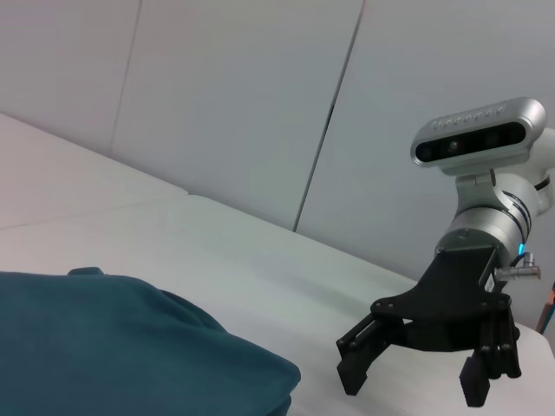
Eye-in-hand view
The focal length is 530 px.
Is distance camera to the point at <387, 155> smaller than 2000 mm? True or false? True.
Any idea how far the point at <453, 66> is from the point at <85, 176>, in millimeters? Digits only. 559
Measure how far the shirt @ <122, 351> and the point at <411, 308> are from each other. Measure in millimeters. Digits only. 190
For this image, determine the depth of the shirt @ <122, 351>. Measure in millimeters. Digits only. 308
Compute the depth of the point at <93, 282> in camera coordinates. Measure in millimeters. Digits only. 348
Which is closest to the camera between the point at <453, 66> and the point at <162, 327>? point at <162, 327>
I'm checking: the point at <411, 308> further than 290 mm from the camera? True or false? True.
